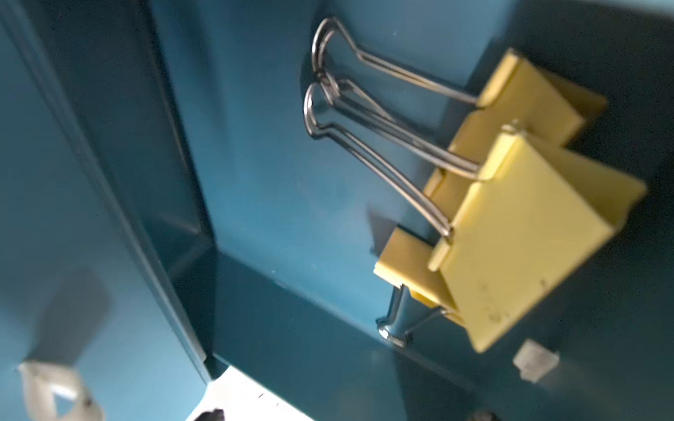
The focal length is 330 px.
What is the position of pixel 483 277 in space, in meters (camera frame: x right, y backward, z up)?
(0.041, -0.092, -0.018)

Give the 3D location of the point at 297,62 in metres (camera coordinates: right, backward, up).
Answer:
(-0.014, -0.123, 0.048)

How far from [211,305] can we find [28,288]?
0.12 m

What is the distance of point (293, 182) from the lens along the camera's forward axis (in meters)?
0.16

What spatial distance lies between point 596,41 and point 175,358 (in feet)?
0.56

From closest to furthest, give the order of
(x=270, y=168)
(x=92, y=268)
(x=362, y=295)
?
(x=92, y=268) → (x=270, y=168) → (x=362, y=295)

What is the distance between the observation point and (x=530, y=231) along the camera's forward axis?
7.8cm

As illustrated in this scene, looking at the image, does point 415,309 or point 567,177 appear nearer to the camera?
point 567,177

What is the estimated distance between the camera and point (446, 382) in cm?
18.5

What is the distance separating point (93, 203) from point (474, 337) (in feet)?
0.36

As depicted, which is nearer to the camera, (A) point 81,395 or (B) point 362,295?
(A) point 81,395

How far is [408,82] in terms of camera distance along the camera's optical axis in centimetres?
10.7

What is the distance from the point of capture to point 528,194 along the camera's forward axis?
78 mm

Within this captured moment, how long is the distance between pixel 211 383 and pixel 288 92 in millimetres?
145

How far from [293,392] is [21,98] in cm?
15.7

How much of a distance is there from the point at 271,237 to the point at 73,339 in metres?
0.11

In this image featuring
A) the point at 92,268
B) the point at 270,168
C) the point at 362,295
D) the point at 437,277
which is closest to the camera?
the point at 92,268

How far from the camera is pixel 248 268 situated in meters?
0.22

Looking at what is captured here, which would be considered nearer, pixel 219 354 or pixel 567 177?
pixel 567 177

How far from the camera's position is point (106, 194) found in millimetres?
89

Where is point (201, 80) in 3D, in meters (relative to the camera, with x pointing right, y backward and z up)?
(-0.059, -0.153, 0.053)

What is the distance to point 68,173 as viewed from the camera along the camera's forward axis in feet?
0.26

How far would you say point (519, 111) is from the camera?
0.284ft
